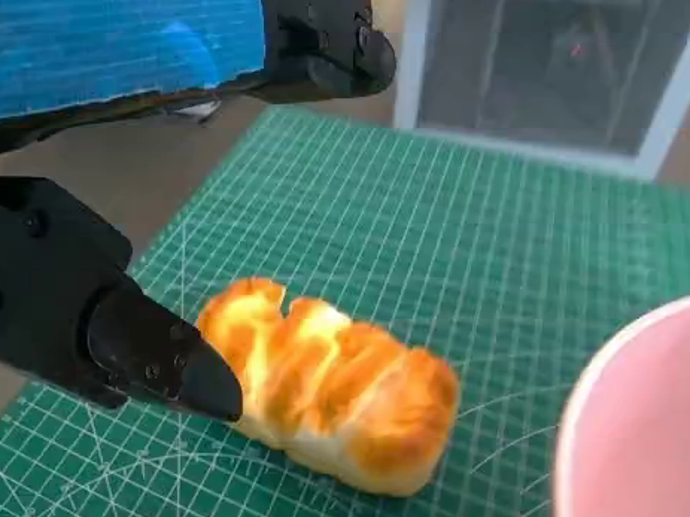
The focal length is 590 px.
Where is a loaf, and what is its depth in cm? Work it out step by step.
Pixel: (356, 406)
Edge pixels: (288, 454), (351, 319)
Size in the image = sqrt((351 - 288)**2 + (454 - 319)**2) = 149 px
Physical size ~ 5.8 cm
Distance from the camera = focal length * physical size / size in the image = 590 * 5.8 / 149 = 23.0 cm
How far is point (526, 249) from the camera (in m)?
0.32
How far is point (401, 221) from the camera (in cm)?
34.2
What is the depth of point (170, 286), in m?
0.31
